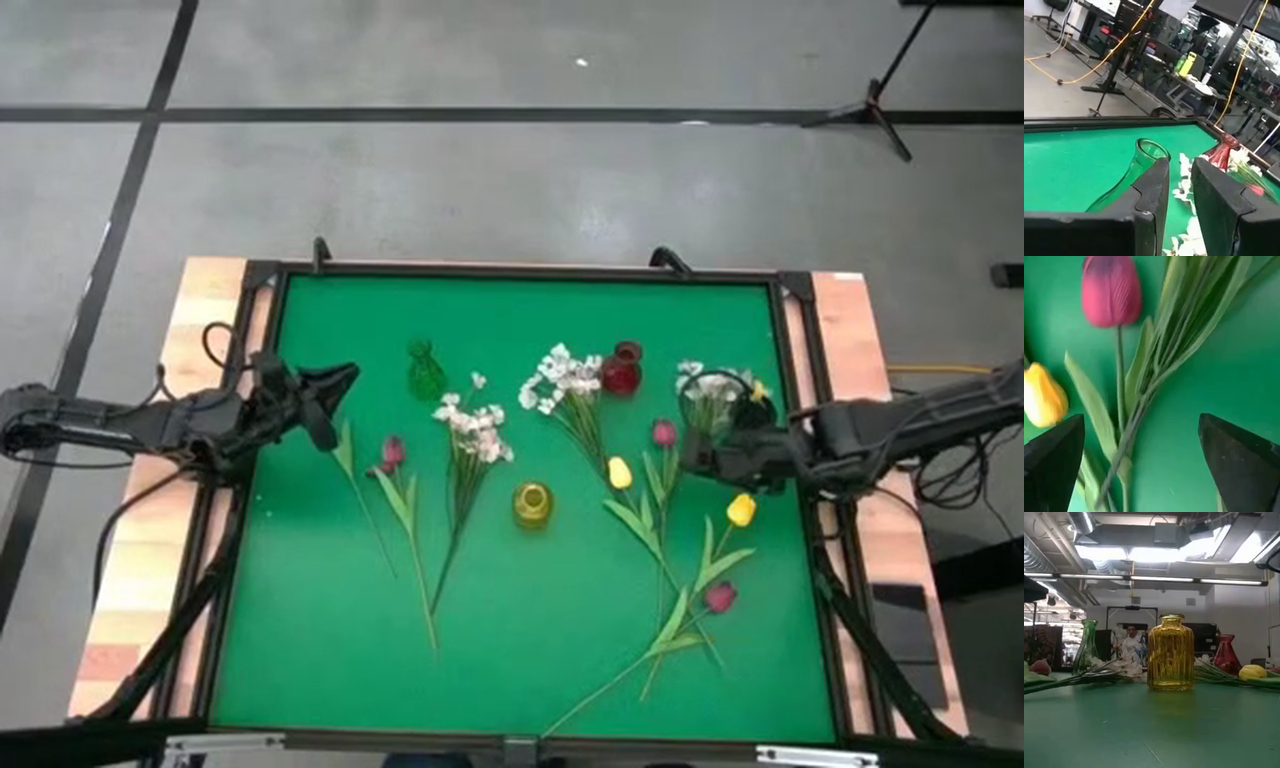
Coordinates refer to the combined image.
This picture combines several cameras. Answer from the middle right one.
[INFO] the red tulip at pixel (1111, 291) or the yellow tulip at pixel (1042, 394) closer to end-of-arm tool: The red tulip.
